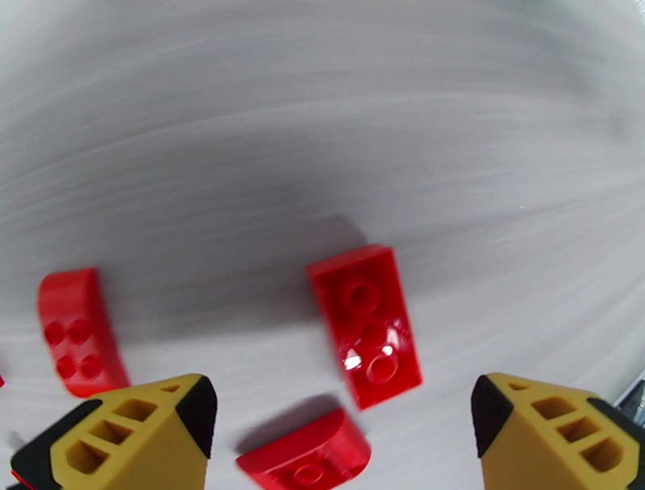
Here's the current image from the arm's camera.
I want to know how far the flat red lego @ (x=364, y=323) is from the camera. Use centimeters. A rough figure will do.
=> 12
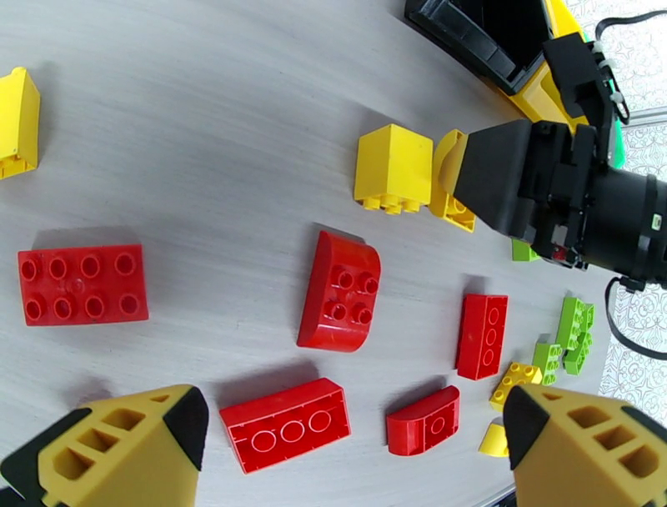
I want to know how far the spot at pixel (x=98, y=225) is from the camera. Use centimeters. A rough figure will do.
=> 13
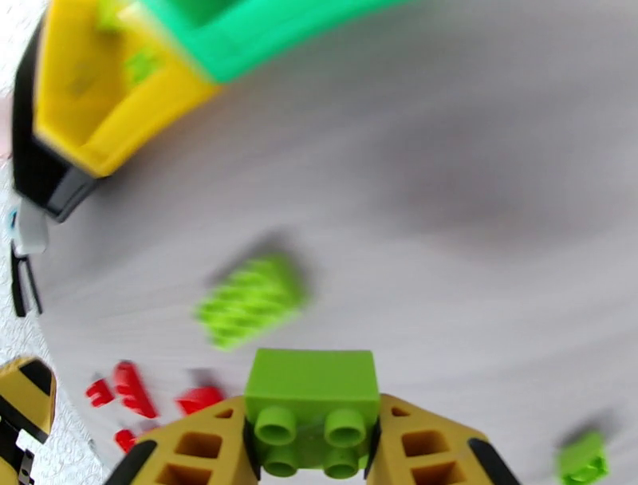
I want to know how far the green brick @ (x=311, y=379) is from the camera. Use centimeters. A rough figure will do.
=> 7
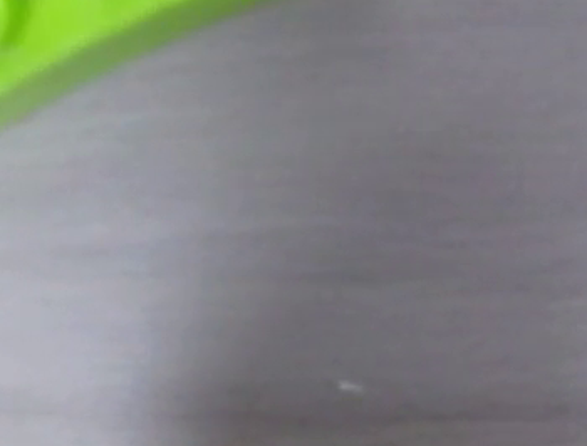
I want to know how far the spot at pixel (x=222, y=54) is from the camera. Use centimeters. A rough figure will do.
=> 8
